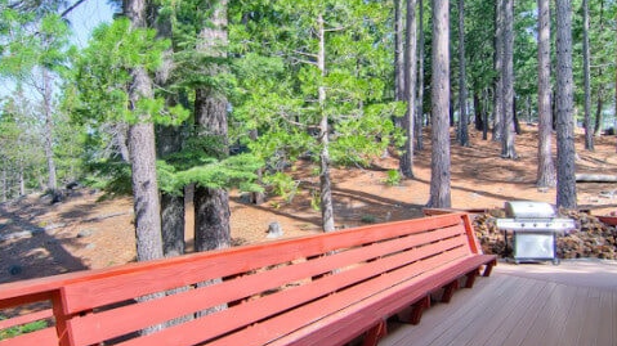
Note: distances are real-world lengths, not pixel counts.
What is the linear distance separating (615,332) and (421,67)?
2216 cm

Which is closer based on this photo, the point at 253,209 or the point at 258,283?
the point at 258,283

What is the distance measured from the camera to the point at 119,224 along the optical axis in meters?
16.8

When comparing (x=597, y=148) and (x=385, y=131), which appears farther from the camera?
(x=597, y=148)

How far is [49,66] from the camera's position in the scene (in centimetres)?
522

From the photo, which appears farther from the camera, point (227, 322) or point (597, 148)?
point (597, 148)

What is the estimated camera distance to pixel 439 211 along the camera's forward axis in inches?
307

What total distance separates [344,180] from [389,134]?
346 inches

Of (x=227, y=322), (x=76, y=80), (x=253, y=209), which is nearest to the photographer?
(x=227, y=322)

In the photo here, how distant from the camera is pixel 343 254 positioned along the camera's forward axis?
3874mm

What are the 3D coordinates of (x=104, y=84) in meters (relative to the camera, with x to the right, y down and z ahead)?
(-2.55, -1.11, 5.89)

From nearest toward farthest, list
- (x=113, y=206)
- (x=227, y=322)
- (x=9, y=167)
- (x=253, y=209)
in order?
(x=227, y=322) → (x=253, y=209) → (x=113, y=206) → (x=9, y=167)

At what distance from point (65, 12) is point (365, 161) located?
5.70 metres

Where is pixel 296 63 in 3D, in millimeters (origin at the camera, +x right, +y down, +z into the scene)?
(-265, -2365, 10387)

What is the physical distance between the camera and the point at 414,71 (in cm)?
1771

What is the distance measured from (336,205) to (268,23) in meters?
7.46

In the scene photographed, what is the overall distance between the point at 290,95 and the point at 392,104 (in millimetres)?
2005

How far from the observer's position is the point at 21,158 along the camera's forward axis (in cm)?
3728

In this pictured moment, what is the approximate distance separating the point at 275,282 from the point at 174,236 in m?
6.21

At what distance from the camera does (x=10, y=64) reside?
4.06 metres

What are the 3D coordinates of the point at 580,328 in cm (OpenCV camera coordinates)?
(249, 144, 444)

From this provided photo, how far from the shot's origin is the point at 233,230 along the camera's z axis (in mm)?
13539

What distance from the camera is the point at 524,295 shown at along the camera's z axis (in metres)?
5.70
